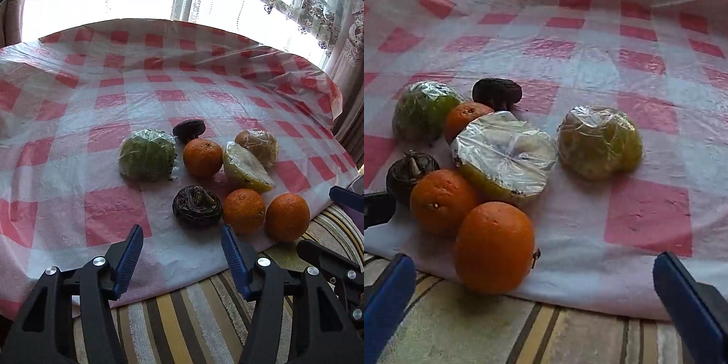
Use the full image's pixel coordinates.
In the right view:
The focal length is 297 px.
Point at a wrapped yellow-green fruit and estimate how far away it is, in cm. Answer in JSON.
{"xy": [599, 142], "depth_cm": 18.6}
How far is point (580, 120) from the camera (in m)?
0.19
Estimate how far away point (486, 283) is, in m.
0.12
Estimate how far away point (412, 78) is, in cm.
30.8
